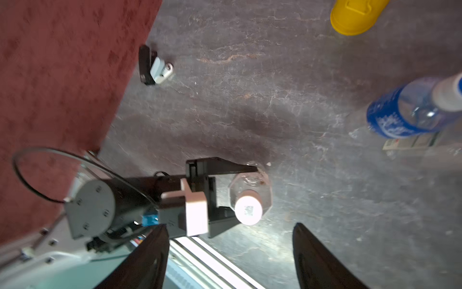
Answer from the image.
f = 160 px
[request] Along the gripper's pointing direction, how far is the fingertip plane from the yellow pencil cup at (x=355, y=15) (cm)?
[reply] 32.3cm
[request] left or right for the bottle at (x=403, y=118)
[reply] right
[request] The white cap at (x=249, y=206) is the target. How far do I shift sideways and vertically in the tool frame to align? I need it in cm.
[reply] 2.1cm to the right, 4.7cm down
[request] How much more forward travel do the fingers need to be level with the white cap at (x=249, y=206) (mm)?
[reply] 64mm
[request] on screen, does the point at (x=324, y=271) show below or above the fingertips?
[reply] below
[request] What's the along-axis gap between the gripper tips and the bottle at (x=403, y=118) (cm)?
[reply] 12.3cm
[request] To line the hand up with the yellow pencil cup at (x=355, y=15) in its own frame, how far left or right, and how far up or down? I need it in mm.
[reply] 244mm to the right, 152mm up
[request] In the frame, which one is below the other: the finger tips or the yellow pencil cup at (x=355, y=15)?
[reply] the finger tips
